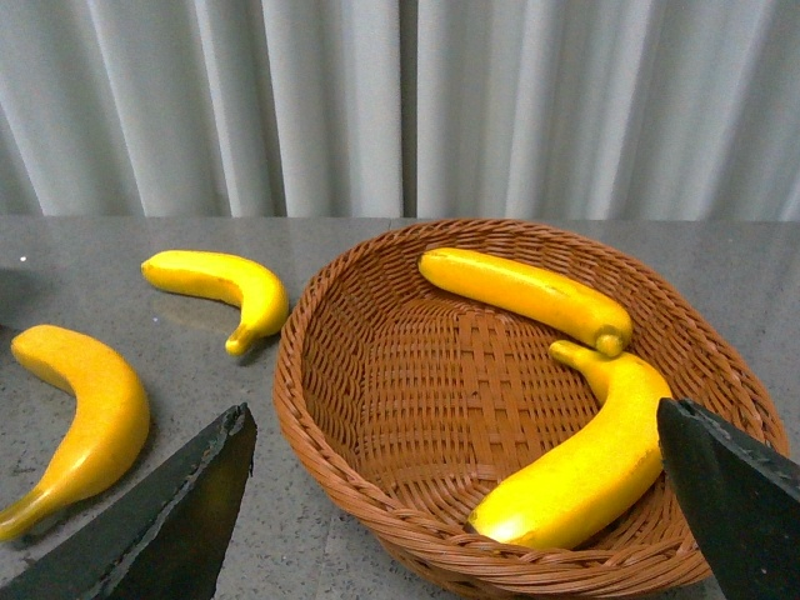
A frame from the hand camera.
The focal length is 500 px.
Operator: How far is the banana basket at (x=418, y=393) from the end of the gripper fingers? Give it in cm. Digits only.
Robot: 23.3
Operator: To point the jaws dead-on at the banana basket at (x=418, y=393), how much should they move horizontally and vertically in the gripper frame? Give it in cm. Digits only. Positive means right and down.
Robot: (0.3, 14.6)
